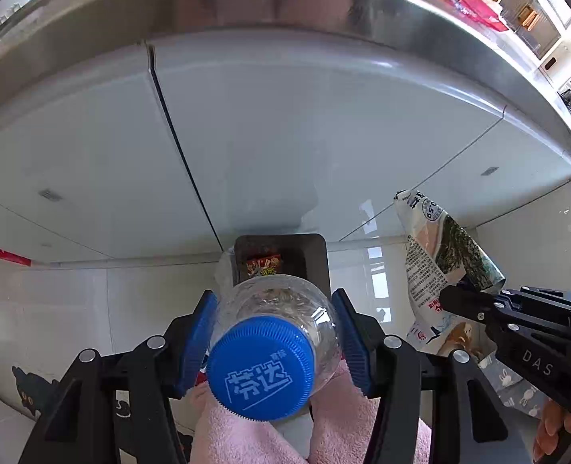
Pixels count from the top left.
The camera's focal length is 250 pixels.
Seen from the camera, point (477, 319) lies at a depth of 0.11 meters.
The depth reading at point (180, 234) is 0.51 meters.
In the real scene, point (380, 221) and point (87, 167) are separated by 0.63 meters, point to point.
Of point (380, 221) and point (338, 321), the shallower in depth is point (338, 321).
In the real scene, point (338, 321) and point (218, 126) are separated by 0.19 meters, point to point.
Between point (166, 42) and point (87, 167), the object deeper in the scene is point (87, 167).
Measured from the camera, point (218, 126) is 0.20 meters away.
